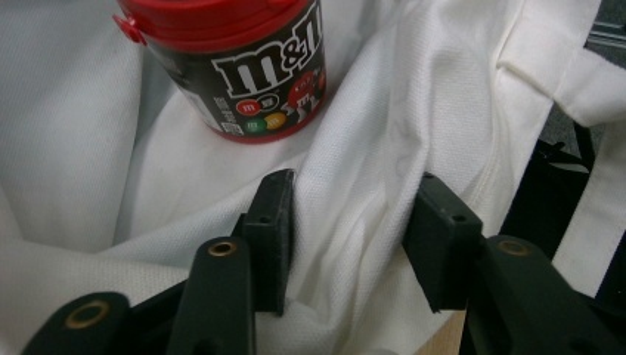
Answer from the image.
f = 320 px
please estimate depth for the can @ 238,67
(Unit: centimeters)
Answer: 9.9 centimeters
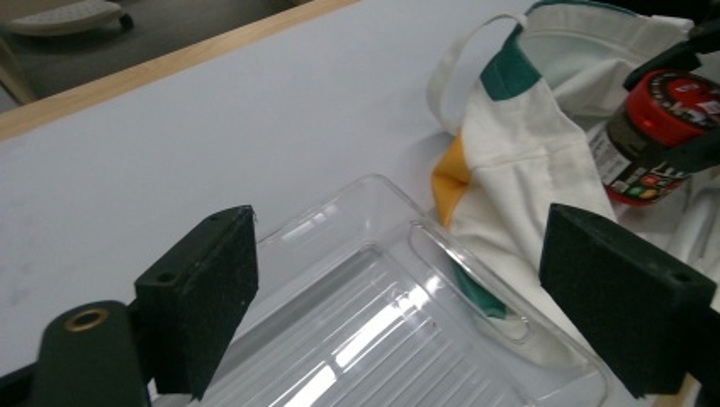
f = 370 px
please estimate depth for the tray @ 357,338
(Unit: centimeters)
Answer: 23.5 centimeters
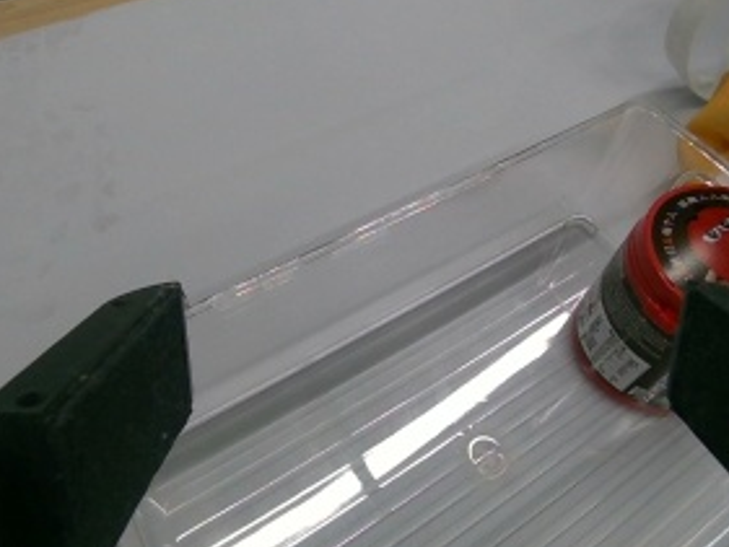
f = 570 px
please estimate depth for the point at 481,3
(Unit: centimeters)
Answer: 40.9 centimeters
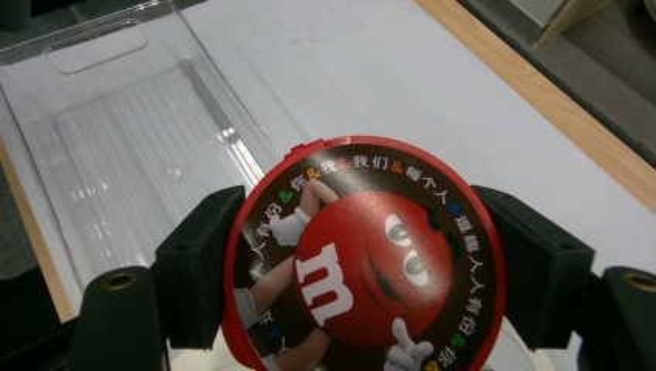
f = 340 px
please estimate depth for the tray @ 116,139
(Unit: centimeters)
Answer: 33.1 centimeters
